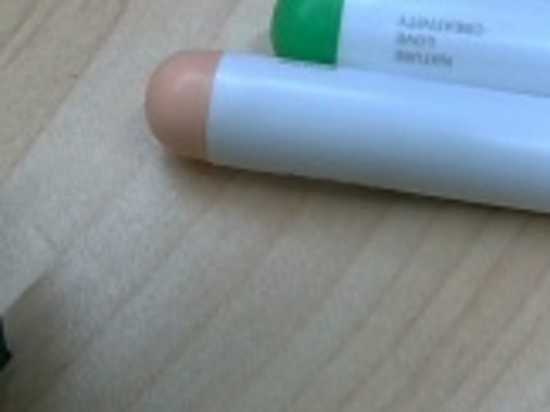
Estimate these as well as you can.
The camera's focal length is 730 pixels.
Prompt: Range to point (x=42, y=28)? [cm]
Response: 11.5

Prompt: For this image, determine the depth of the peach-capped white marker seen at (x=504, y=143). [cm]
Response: 9.2

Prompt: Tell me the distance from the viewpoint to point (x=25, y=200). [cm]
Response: 10.4

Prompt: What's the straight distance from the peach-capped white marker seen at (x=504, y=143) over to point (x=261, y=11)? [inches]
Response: 1.8

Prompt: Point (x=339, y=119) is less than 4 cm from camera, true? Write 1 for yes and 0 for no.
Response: 0

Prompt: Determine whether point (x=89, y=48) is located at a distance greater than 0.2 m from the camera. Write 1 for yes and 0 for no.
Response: 0

